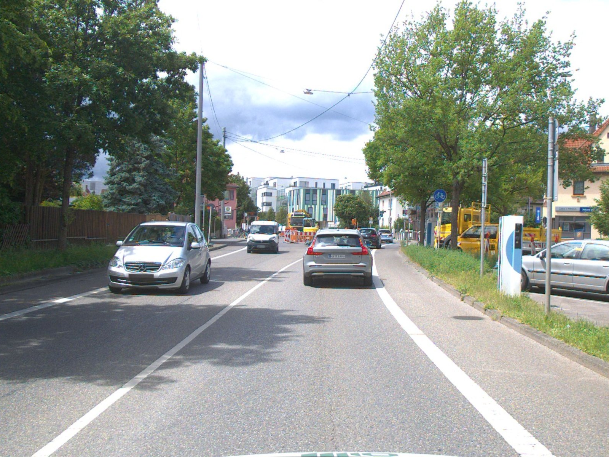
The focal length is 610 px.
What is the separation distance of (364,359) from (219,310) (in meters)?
4.65

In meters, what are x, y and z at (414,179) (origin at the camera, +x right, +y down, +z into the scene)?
(7.56, -3.18, 41.93)

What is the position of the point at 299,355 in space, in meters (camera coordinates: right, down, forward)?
(-0.06, 1.45, 7.39)

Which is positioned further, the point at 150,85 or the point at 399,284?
the point at 150,85

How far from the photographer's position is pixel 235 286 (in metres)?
16.0

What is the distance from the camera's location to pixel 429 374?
6.66m

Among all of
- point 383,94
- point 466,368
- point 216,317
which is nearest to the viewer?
point 466,368

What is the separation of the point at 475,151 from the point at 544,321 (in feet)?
44.0

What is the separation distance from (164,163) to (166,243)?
30986 mm

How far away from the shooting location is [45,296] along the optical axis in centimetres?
1320

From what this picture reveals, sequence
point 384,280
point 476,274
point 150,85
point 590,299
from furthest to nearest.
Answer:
1. point 150,85
2. point 384,280
3. point 476,274
4. point 590,299

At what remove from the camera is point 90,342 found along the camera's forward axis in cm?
826

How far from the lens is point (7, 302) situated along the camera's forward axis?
12.1 meters

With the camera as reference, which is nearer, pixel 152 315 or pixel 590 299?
pixel 152 315

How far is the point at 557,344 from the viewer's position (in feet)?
26.4

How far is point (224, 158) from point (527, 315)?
46205 mm

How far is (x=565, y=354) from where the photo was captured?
7.62m

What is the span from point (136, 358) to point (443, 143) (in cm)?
2230

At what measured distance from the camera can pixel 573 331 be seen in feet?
27.3

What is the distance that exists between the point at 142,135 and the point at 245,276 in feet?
18.6

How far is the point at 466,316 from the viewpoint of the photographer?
36.3 ft

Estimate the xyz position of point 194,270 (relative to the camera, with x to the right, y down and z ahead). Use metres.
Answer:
(-2.60, 0.96, 14.66)

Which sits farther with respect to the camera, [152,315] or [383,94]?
[383,94]
